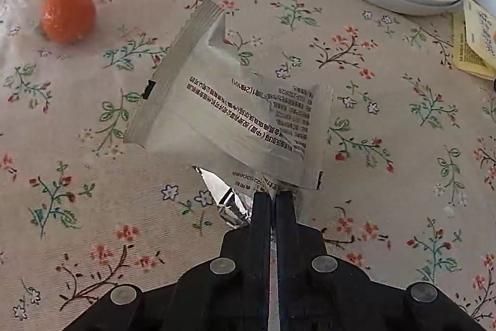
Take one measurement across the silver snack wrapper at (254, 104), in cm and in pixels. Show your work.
Actual span ≈ 7.3 cm
Edge pixels: (157, 66), (327, 133)
Span in pixels = √((327 - 157)² + (133 - 66)²) = 183 px
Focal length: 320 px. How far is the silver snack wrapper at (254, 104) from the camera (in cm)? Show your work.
Depth = focal length · actual span / span in pixels = 320 · 7.3 / 183 = 12.8 cm
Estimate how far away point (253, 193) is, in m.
0.118
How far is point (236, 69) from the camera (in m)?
0.119
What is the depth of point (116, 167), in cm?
15.3
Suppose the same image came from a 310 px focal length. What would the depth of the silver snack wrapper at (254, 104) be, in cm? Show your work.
Depth = focal length · actual span / span in pixels = 310 · 7.3 / 183 = 12.4 cm
